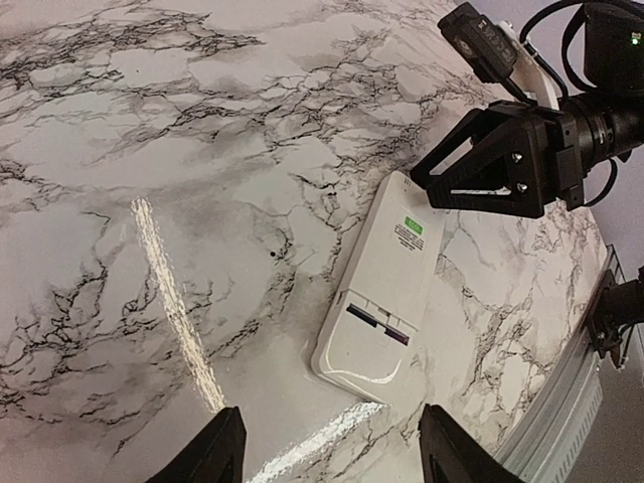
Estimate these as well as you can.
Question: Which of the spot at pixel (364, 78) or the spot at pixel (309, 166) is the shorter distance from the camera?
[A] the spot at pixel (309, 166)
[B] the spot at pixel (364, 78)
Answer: A

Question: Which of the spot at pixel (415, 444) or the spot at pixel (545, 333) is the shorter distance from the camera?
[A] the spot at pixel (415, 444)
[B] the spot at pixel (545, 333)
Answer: A

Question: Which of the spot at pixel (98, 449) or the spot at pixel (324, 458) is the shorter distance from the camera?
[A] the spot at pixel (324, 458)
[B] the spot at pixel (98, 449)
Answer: B

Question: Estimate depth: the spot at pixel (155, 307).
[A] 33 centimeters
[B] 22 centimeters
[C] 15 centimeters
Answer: C

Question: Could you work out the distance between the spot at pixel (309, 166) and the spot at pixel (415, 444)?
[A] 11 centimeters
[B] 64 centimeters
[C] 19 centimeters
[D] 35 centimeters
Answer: C

